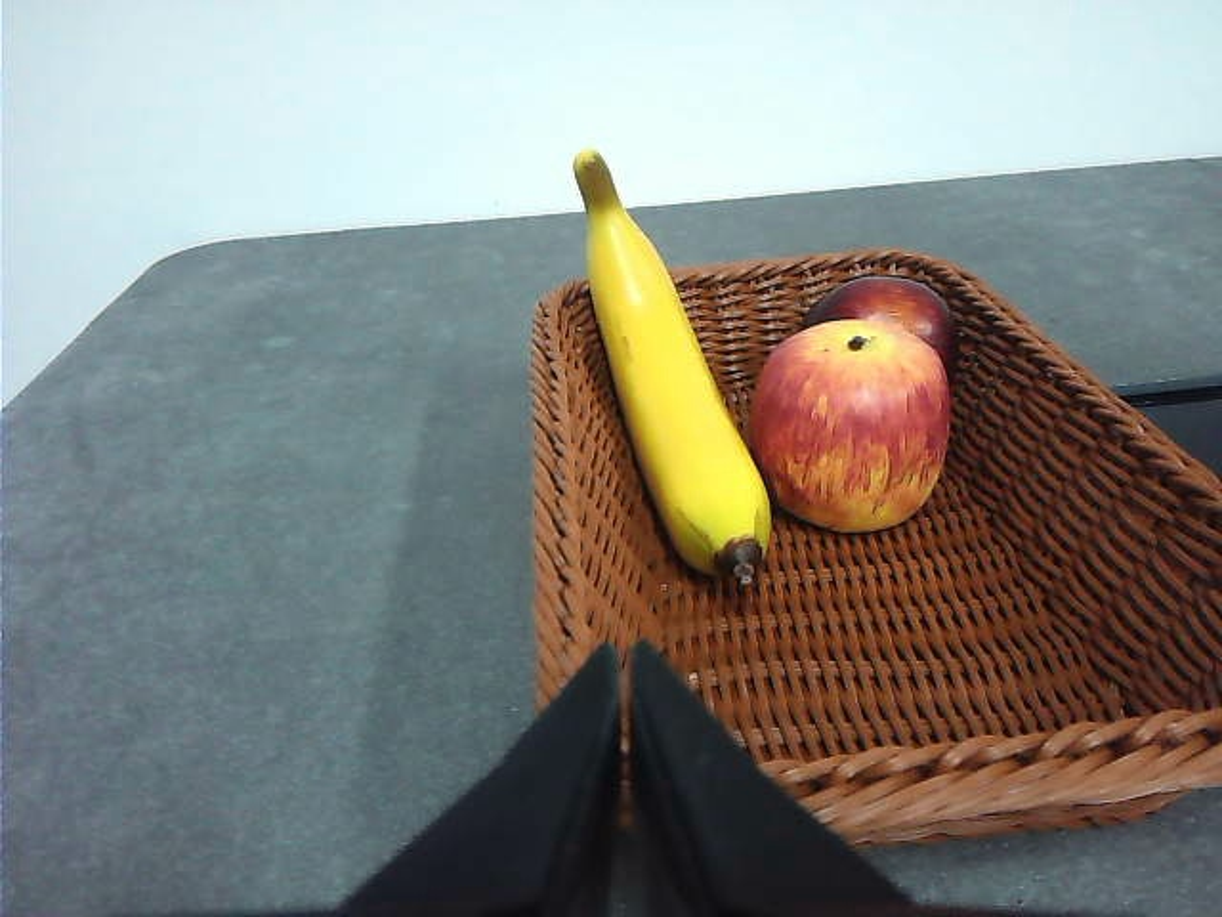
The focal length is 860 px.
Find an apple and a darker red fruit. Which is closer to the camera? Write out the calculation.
Apple: at (850, 426), depth ~ 28.9 cm
Darker red fruit: at (883, 298), depth ~ 34.5 cm
Compare the depths: 28.9 < 34.5
Closer: apple
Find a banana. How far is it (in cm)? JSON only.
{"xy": [669, 383], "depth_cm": 32.6}
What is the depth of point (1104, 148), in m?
0.726
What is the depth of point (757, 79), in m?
0.664
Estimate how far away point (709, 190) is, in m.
0.708
